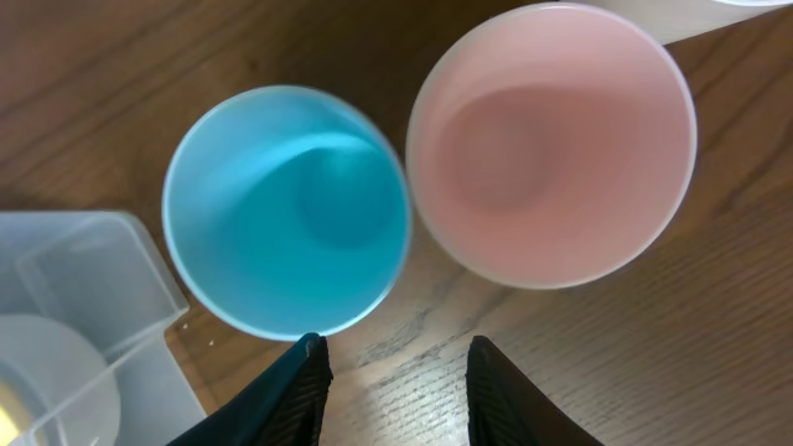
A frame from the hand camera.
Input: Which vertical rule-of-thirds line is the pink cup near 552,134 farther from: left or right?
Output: left
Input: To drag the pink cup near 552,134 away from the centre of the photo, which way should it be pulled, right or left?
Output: right
